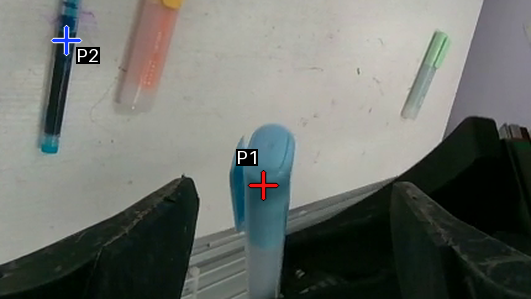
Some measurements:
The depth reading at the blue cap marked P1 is 14.1cm.
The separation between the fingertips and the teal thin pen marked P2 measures 20.2cm.
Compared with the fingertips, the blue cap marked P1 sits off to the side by 0.8cm to the left.
